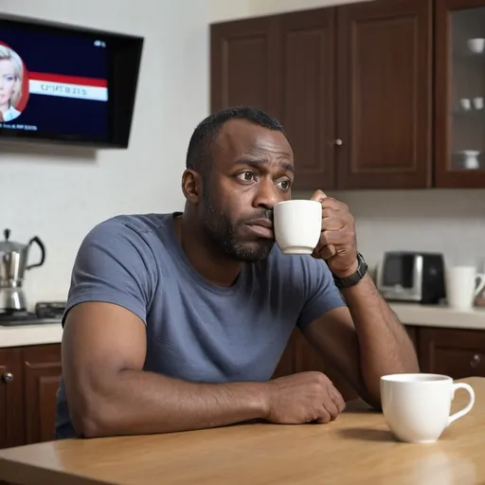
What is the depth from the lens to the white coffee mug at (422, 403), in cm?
143.3
